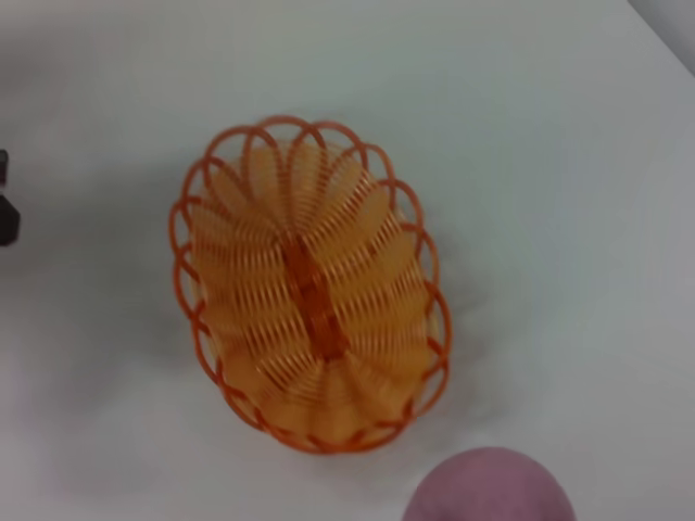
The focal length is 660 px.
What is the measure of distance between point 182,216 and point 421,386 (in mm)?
155

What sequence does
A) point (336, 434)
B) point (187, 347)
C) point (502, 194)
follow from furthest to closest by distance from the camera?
point (502, 194) > point (187, 347) > point (336, 434)

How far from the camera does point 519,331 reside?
1.131 ft

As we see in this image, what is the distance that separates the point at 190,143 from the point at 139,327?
0.118 meters

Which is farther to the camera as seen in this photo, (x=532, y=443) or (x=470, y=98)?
(x=470, y=98)

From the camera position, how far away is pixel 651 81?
42.3cm

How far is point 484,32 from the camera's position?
44.1 centimetres

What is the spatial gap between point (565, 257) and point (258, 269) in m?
0.168

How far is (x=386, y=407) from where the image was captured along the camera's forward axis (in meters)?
0.300

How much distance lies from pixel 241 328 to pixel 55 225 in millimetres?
131

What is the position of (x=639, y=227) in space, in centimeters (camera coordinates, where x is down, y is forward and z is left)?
(-2.0, 37.4, -16.1)

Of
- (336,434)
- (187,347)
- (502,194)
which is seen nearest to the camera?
(336,434)

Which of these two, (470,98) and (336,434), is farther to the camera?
(470,98)

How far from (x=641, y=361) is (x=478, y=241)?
0.340 ft

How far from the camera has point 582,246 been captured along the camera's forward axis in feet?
1.207

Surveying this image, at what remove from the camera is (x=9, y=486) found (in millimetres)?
306

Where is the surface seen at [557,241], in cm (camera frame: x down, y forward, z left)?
(-1.1, 36.9, -11.4)

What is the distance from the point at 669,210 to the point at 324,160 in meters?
0.200

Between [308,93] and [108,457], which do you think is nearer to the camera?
[108,457]

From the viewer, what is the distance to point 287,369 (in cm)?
32.3

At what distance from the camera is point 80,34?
434 mm

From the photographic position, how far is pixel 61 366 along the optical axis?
1.091ft

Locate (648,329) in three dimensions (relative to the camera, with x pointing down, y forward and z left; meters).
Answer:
(0.035, 0.347, -0.154)
